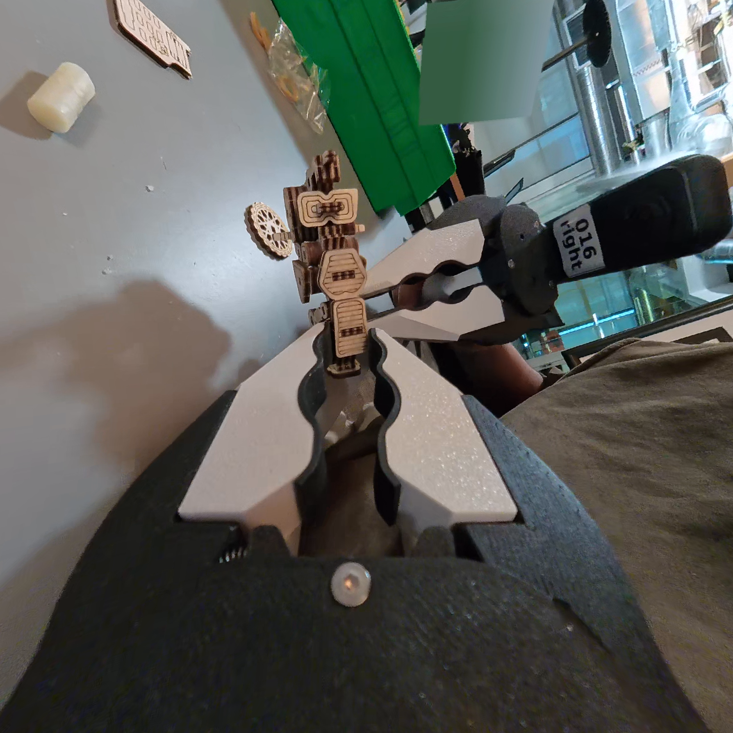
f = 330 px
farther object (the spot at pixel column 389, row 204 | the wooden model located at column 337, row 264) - the spot at pixel column 389, row 204
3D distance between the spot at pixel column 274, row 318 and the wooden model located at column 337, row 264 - 6.0cm
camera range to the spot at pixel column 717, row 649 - 12.7cm
